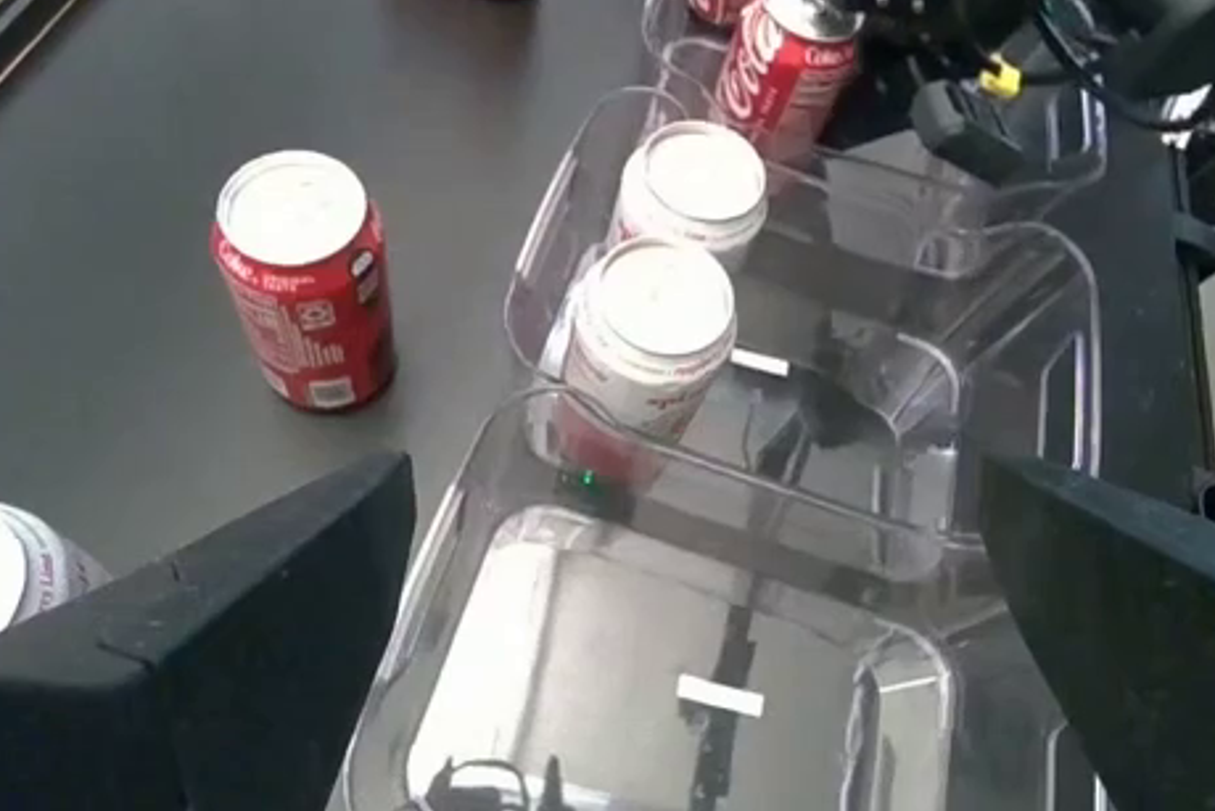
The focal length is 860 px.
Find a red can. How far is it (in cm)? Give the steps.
Pixel: (793, 56)
Endpoints: (735, 32), (841, 91)
Apparent size = √((841 - 735)² + (91 - 32)²) = 121 px
True size ≈ 6.2 cm
Distance = focal length · true size / apparent size = 860 · 6.2 / 121 = 44.1 cm
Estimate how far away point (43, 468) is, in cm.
38.6
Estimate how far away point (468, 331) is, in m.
0.456
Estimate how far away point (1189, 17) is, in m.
0.333
